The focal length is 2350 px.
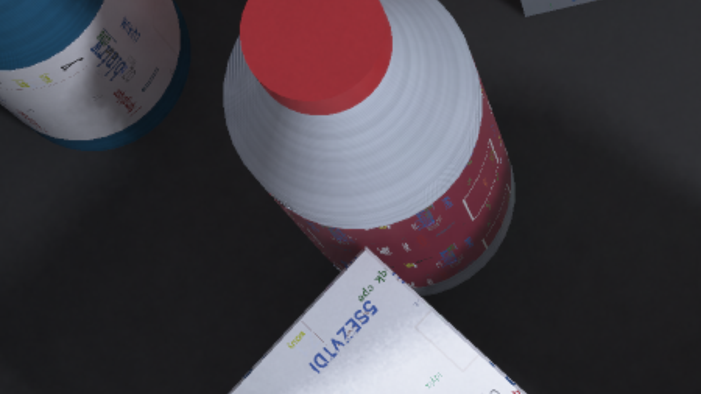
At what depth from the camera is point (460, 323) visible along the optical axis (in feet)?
2.093

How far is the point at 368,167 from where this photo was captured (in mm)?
511

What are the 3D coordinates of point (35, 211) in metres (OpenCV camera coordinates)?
(-0.089, 0.004, 0.661)

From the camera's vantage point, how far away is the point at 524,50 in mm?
650

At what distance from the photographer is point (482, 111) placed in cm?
54.2

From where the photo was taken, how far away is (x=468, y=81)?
0.524 m

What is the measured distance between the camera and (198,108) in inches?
25.98

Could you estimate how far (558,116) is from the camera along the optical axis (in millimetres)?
645

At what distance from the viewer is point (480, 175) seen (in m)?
0.563
